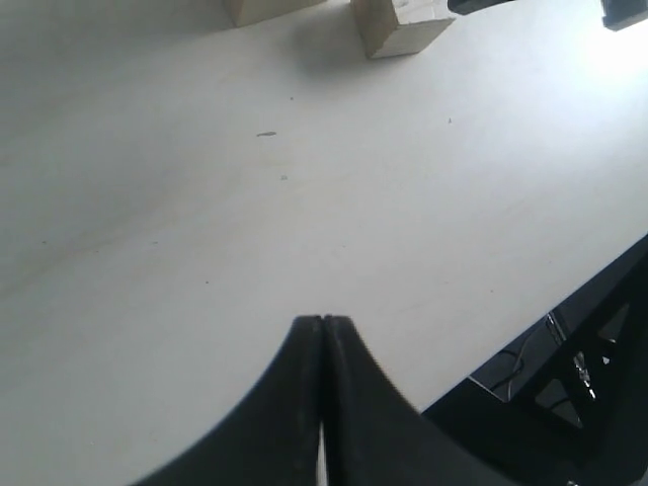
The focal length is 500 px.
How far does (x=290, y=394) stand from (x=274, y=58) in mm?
307

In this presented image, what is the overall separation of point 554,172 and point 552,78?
0.283 ft

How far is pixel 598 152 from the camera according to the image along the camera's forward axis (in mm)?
438

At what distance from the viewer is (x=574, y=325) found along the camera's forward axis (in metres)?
0.503

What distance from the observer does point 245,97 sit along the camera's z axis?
339 mm

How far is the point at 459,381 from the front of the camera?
35.1 cm

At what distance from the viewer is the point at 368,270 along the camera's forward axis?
344mm

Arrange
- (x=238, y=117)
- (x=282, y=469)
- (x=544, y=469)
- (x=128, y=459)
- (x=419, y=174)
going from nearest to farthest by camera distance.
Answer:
(x=282, y=469)
(x=128, y=459)
(x=238, y=117)
(x=419, y=174)
(x=544, y=469)

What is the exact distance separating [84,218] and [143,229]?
0.106 feet

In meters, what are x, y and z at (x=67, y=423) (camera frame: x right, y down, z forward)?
(-0.137, 0.109, 0.270)

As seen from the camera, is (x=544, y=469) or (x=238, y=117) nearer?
(x=238, y=117)

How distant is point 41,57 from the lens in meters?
0.301

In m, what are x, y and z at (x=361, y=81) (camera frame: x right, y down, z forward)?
(0.030, -0.104, 0.372)

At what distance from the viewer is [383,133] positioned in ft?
1.213

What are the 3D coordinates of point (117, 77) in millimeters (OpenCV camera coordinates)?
(-127, -89, 313)

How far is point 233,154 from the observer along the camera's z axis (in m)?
0.328

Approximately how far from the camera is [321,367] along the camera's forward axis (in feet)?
0.311

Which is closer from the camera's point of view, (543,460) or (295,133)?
(295,133)

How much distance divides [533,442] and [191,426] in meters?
0.366

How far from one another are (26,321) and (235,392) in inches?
4.78

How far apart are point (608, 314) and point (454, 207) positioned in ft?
0.710

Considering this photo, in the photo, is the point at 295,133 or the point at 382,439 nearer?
the point at 382,439

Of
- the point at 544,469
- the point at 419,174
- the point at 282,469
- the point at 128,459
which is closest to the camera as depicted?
the point at 282,469
